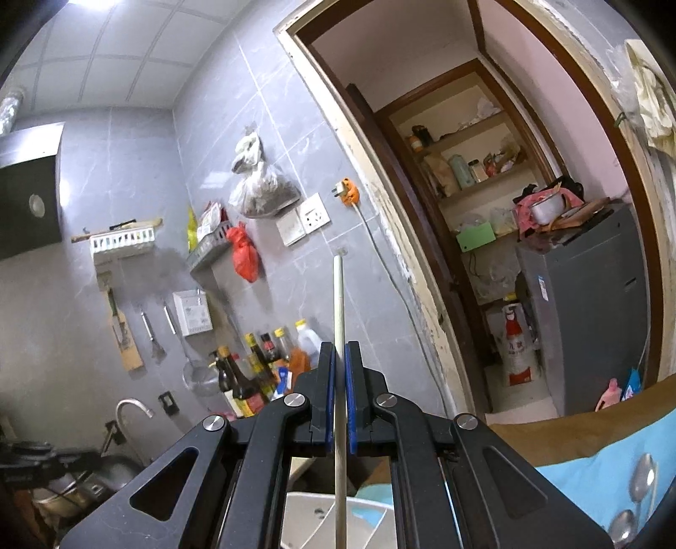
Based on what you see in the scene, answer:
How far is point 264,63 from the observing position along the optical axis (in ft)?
2.105

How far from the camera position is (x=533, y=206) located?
0.892m

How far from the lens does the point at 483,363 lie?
5.390 feet

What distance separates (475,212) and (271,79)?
152.1 centimetres

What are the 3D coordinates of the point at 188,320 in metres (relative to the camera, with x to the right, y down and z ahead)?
(-0.516, 0.133, 0.800)

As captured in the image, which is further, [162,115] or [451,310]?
[162,115]

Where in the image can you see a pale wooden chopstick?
(339, 304)

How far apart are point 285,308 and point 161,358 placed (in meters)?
0.490

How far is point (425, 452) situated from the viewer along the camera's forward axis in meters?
0.055

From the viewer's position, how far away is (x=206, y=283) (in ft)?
3.194

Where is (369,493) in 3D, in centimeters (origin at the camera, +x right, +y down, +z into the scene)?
(4.9, 31.1, 28.8)

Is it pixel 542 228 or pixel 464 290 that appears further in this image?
pixel 464 290

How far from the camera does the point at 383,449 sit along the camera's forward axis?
6.6cm

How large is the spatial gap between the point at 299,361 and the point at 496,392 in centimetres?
136.9

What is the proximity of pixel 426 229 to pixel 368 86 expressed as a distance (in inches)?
53.19

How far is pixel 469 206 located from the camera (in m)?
1.591

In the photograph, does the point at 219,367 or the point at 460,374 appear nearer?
the point at 460,374

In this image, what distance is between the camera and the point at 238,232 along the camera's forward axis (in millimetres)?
792
